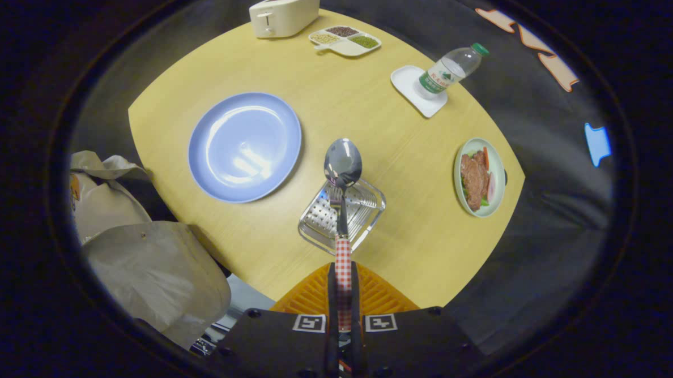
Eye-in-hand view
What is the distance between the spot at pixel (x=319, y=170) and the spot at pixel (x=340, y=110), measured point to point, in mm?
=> 135 mm
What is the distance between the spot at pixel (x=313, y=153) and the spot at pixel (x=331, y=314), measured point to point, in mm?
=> 282 mm
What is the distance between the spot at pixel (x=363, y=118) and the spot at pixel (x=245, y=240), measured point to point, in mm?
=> 336 mm
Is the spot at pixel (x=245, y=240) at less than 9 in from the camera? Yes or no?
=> No
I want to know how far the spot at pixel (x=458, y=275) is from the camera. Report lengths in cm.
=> 33.6 cm
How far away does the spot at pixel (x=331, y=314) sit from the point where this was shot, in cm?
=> 7.1 cm
